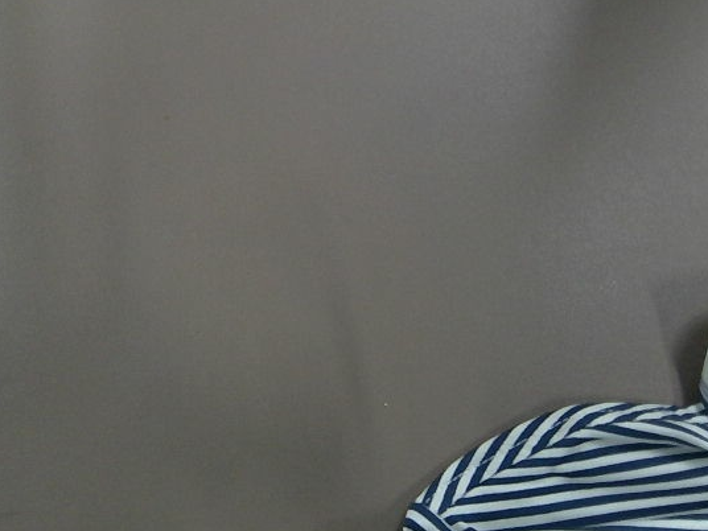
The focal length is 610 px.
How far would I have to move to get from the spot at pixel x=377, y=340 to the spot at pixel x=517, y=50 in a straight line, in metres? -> 0.150 metres
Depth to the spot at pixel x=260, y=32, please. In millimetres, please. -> 299 millimetres
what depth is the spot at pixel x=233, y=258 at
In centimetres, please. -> 25.8 centimetres
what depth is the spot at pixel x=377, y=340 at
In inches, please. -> 9.5 inches
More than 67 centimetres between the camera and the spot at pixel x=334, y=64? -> no
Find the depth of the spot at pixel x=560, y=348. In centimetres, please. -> 23.8 centimetres
